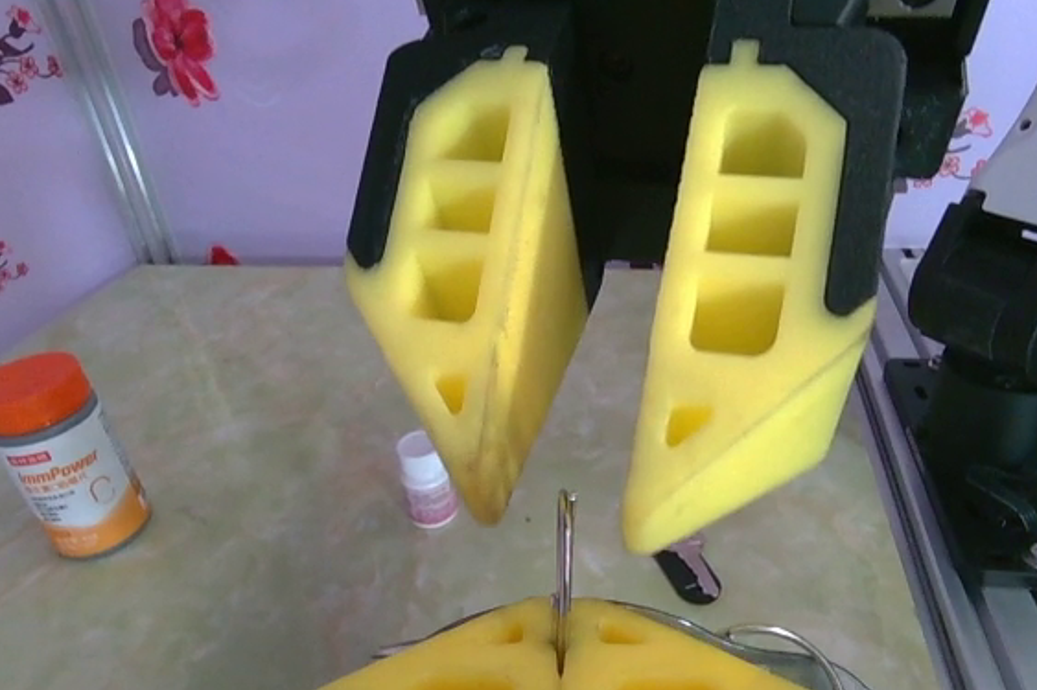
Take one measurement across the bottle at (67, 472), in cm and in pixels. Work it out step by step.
Physical span ≈ 11.5 cm
Edges: (12, 361), (106, 550)
Span in pixels = √((106 − 12)² + (550 − 361)²) = 211 px
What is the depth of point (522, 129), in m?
0.10
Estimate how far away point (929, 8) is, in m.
0.12
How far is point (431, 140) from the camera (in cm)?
10.7
